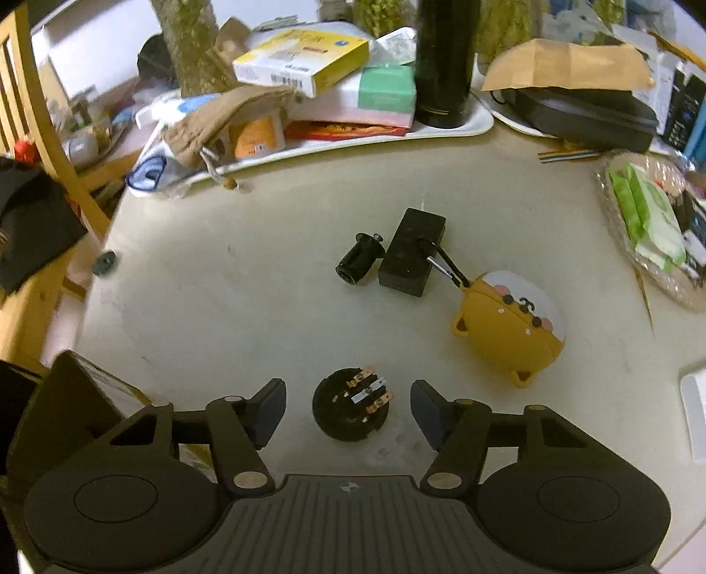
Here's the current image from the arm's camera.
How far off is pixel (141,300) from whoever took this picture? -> 243 millimeters
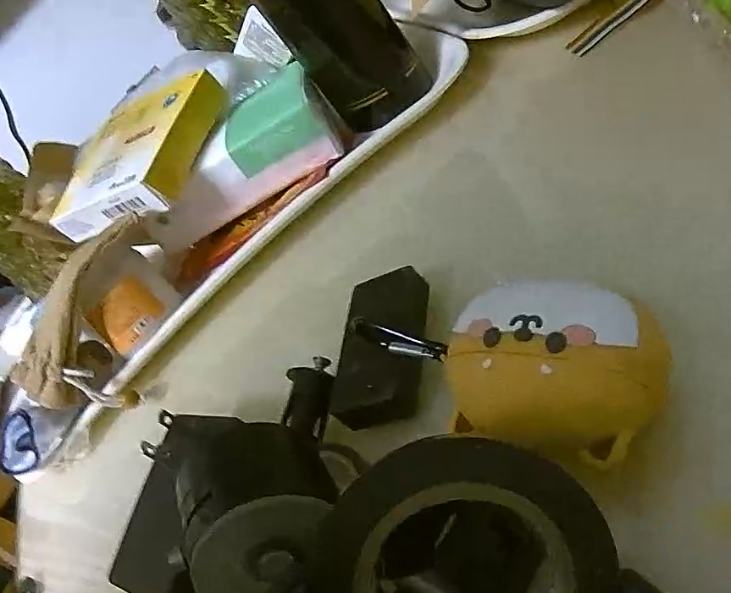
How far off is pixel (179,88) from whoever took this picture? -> 395 millimeters
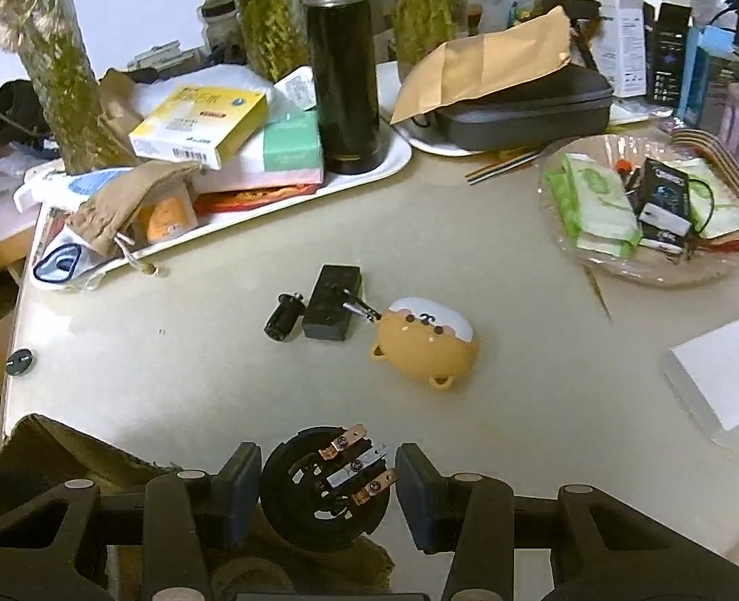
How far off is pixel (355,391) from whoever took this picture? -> 349 millimeters
